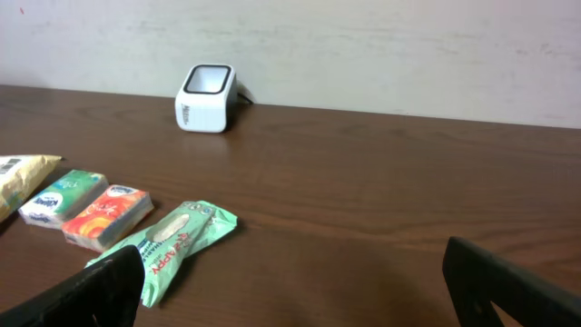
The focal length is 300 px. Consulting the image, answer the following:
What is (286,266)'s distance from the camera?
0.281m

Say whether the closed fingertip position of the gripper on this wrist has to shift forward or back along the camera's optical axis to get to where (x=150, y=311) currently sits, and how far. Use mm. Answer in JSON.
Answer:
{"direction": "forward", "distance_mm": 148}

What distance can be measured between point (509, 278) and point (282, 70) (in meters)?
0.544

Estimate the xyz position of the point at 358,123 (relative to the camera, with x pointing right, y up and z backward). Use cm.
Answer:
(13.0, 7.2, -54.5)

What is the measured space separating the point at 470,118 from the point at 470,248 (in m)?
0.571

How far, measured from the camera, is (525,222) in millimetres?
332

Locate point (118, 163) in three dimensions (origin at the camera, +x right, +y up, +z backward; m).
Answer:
(-0.248, -0.001, -0.429)

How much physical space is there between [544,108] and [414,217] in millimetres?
399

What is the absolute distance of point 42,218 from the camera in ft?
1.013

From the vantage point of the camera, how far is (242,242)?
30.5cm

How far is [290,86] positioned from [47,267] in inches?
18.09

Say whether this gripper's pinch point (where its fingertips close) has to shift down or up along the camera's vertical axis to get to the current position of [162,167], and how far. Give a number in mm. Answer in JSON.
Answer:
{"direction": "up", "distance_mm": 27}

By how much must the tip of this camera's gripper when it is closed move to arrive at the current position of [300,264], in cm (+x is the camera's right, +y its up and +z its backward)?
(1.2, -6.4, -18.8)

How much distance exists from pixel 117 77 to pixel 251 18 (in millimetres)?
335

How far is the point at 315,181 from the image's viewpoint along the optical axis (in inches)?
15.56

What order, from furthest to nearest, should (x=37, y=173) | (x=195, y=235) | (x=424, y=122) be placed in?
(x=424, y=122) > (x=37, y=173) > (x=195, y=235)

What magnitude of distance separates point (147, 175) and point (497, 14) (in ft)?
1.915

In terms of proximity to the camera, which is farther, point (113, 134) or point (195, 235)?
point (113, 134)

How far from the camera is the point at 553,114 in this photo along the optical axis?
1.730 ft

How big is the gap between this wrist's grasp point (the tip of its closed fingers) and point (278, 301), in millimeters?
178

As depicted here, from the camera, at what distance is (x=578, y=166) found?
0.430m

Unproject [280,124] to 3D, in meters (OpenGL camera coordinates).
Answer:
(-0.012, 0.068, -0.535)

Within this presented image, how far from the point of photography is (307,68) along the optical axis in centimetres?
55.9

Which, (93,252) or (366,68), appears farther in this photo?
(366,68)

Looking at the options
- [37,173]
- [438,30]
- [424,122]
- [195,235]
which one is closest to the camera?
[195,235]

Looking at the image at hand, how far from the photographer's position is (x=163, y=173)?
1.337 feet

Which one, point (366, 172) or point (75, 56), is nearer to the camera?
point (366, 172)
